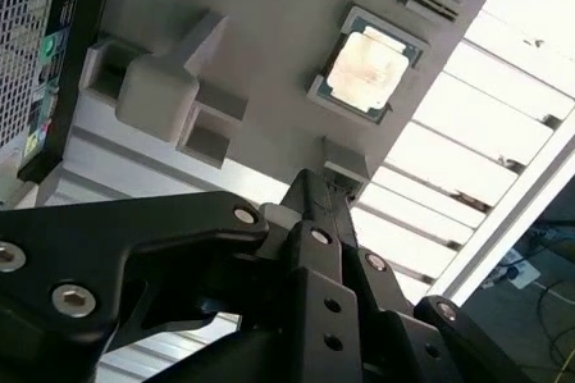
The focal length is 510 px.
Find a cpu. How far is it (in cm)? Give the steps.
Pixel: (365, 63)
Edge pixels: (344, 106), (390, 23)
Apparent span = √((390 − 344)² + (106 − 23)²) = 95 px
True span ≈ 5.8 cm
Depth = focal length × true span ÷ apparent span = 510 × 5.8 ÷ 95 = 31.1 cm
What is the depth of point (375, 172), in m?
0.379
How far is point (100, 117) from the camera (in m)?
0.368
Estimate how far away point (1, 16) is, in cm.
23.1
